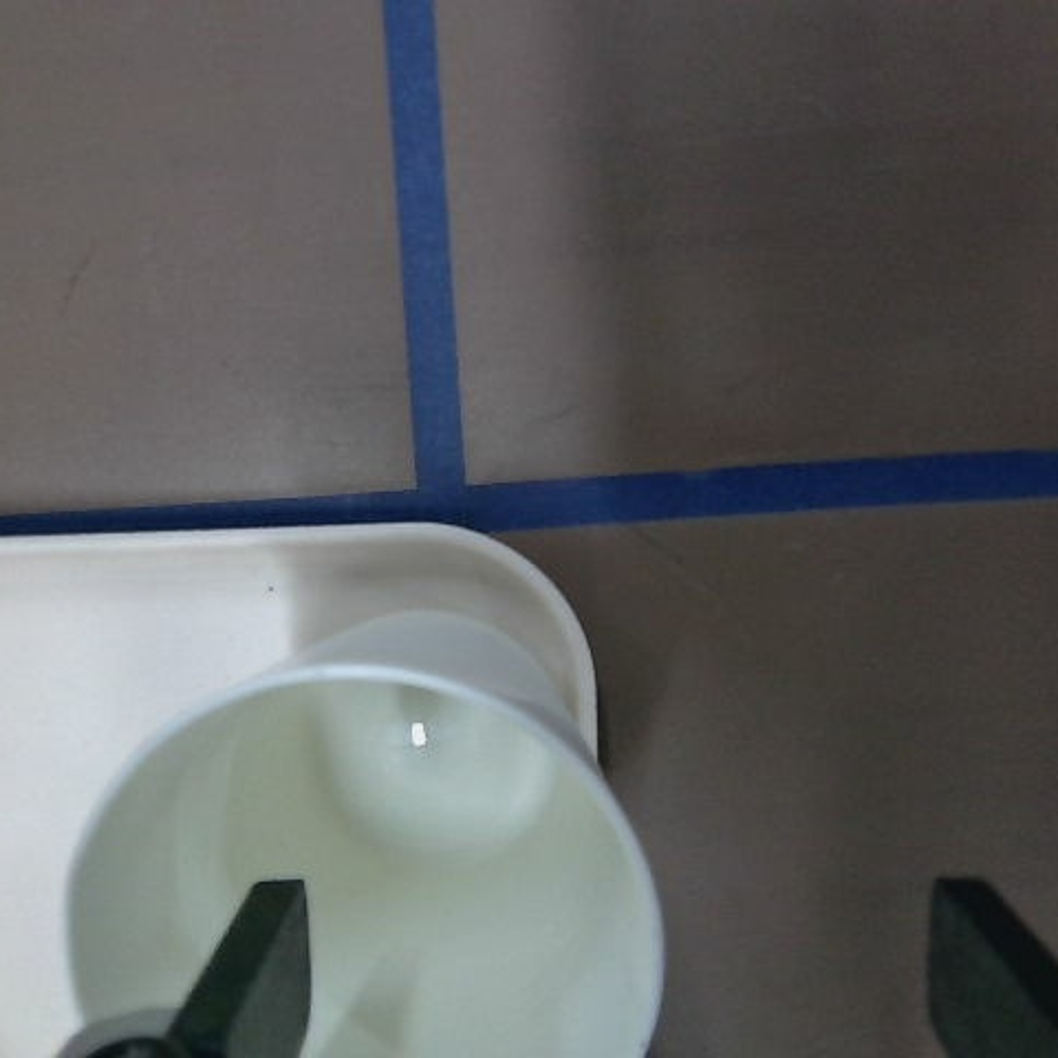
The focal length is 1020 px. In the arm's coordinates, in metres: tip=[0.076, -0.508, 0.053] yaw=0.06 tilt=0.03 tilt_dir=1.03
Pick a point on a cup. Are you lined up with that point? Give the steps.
Cup: pixel (369, 849)
Going straight down, the gripper lands at: (605, 779)
Offset right in the picture ≈ -0.051 m
Offset up in the picture ≈ -0.014 m
Picture right, in the arm's axes = (cos(yaw), sin(yaw)) = (cos(0.06), sin(0.06)) = (0.998, 0.060)
Picture up, in the arm's axes = (-sin(yaw), cos(yaw)) = (-0.060, 0.998)
Move = offset right × picture right + offset up × picture up = -0.051 × (0.998, 0.060) + (-0.014) × (-0.060, 0.998) = (-0.050, -0.017) m
New position = tip + move = (0.076, -0.508) + (-0.050, -0.017) = (0.026, -0.525) m
Distance to move = √((-0.050)² + (-0.017)²) = 0.053 m
Lined up (within 0.02 m)? 0.053 ≥ 0.02, so no
